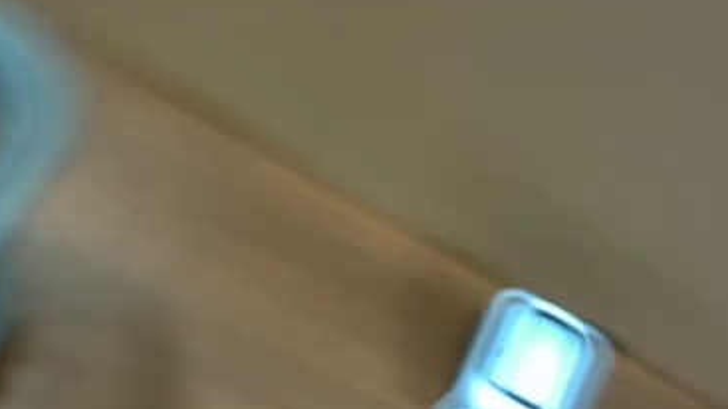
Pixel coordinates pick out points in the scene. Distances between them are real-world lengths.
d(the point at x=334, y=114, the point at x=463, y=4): 16.2 cm
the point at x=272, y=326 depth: 58.4 cm
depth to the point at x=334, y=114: 58.9 cm
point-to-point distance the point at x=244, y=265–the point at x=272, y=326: 6.6 cm
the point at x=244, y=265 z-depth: 60.5 cm
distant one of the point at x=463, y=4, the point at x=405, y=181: The point at x=405, y=181
